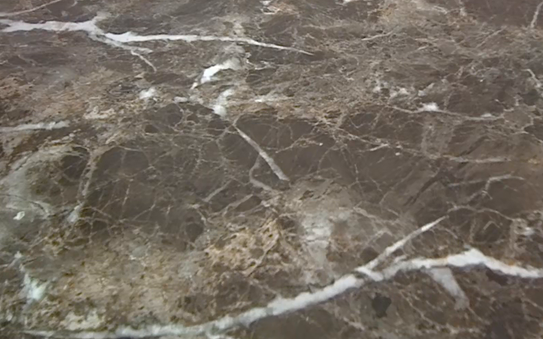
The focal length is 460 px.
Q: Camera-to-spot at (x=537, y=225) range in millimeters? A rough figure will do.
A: 199
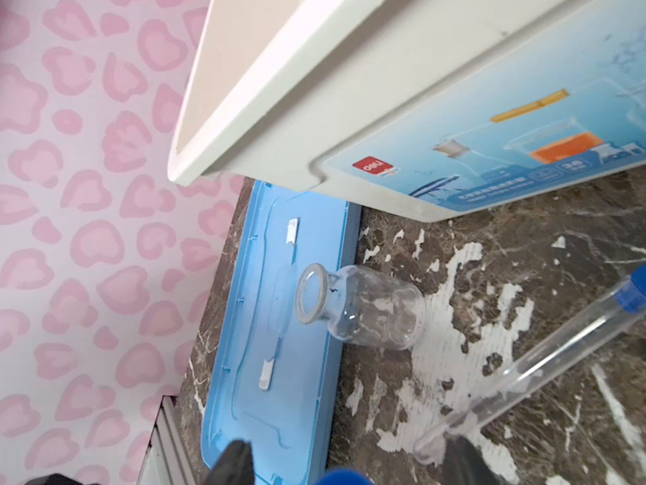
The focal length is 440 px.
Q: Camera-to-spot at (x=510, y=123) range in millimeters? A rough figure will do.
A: 158
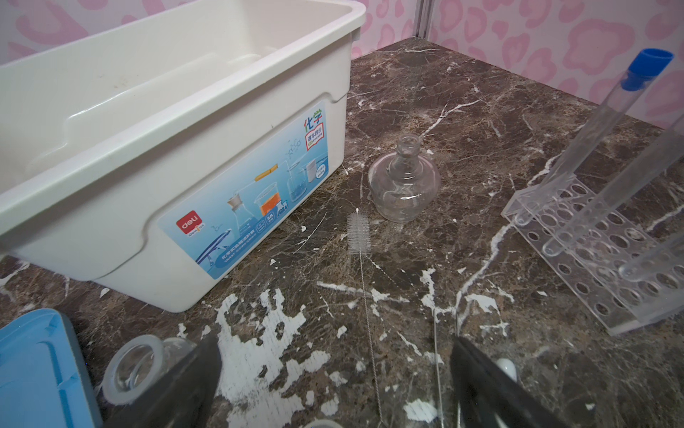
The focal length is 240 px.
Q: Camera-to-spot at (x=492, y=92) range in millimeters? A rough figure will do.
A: 439
